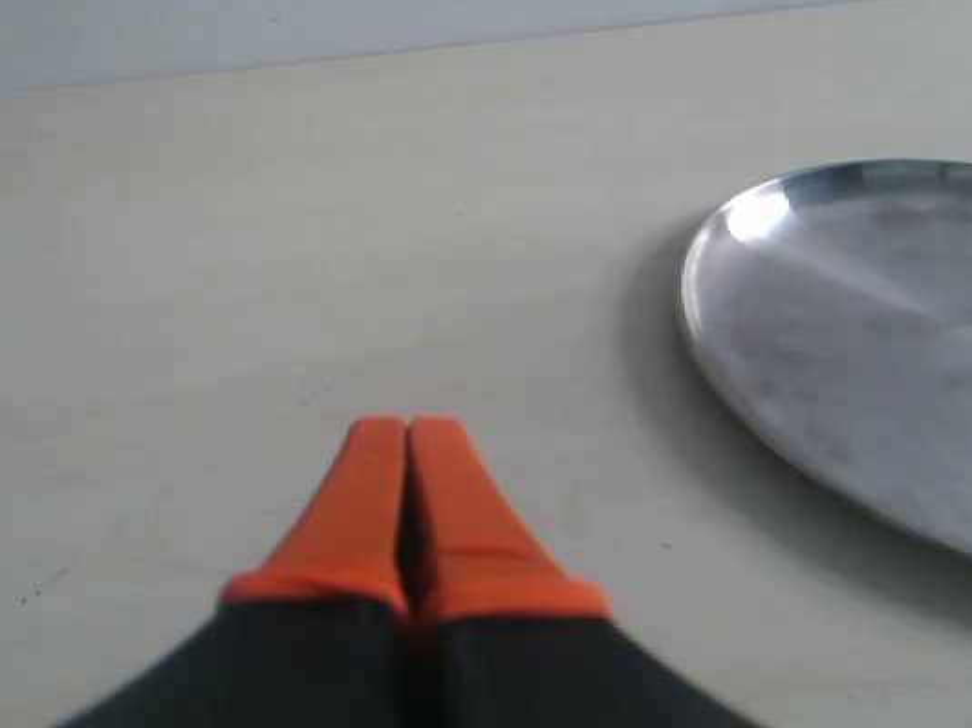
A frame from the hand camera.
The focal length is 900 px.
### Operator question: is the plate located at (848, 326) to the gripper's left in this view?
nope

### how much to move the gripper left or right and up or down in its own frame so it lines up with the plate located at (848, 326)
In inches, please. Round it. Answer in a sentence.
To center the plate located at (848, 326) on the tool axis, the gripper moves 7 inches to the right and 4 inches down.

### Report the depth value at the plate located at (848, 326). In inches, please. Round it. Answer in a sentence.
The plate located at (848, 326) sits about 15 inches away.

